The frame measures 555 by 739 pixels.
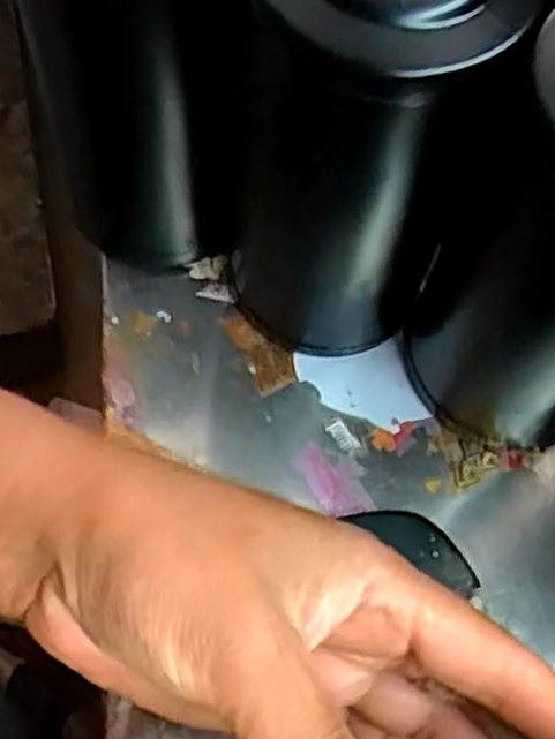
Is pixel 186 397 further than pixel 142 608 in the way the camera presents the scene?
Yes

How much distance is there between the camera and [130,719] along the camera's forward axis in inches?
11.03

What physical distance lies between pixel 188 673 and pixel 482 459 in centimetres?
17.9

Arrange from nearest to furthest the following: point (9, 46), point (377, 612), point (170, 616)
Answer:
point (170, 616) → point (377, 612) → point (9, 46)

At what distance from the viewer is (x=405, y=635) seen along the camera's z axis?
0.710ft

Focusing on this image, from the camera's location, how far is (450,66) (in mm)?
200

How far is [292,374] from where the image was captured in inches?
13.56

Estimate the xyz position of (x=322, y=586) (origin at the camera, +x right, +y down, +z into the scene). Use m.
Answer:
(0.011, 0.053, 0.210)

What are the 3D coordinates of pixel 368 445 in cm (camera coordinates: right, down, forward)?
(3.6, 3.0, 33.3)

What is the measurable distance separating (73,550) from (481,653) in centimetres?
10.4

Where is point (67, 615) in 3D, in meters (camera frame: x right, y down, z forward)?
(-0.052, 0.061, 0.214)

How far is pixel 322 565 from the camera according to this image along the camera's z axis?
0.694ft

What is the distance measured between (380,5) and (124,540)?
142 mm

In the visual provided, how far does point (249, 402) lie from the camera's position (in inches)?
13.36

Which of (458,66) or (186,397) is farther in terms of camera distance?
(186,397)

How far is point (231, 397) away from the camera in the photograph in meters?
0.341

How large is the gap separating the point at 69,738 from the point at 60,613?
167mm

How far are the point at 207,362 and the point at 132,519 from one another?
14.7cm

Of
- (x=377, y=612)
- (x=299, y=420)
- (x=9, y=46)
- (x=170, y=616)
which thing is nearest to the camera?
(x=170, y=616)

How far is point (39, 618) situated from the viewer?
0.221 meters

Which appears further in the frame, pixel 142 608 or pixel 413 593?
pixel 413 593

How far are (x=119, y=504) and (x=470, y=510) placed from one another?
0.717 feet

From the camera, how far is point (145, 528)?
201 millimetres
